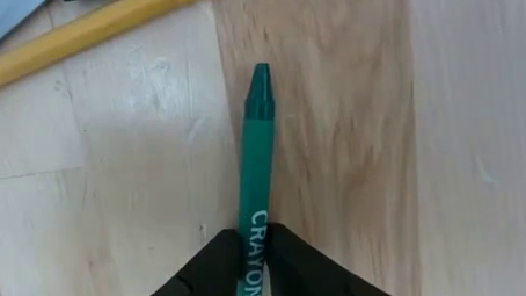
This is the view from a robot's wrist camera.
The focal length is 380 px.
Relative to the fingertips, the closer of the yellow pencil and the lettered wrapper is the lettered wrapper.
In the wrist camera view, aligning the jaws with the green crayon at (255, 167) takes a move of 0 cm left and 3 cm up.
